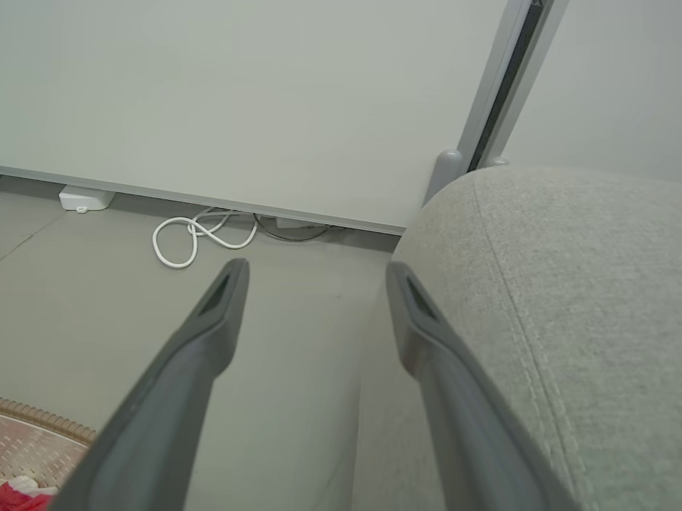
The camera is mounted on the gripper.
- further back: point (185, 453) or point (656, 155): point (656, 155)
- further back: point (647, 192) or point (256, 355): point (256, 355)
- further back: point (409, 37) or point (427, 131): point (427, 131)
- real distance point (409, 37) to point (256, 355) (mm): 505
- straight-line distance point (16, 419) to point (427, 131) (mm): 600
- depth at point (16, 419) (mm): 256
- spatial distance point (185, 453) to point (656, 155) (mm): 736
